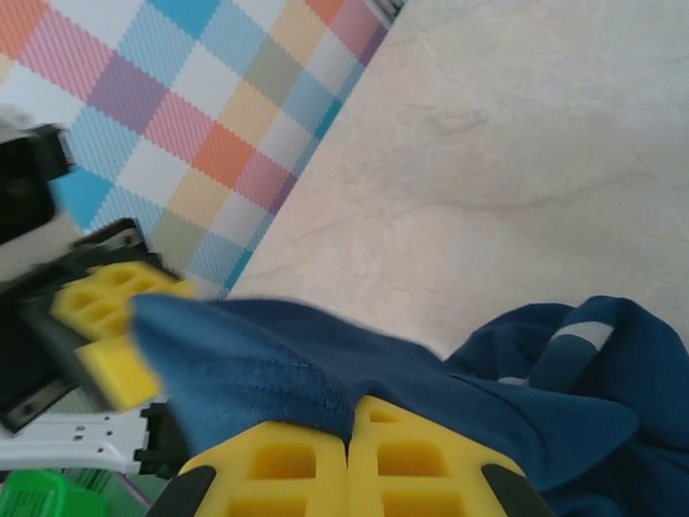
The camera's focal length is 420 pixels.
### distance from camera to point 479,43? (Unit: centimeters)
58.6 centimeters

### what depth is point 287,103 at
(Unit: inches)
30.9 inches

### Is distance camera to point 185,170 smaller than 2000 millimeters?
Yes

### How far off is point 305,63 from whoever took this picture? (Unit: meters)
0.775 meters

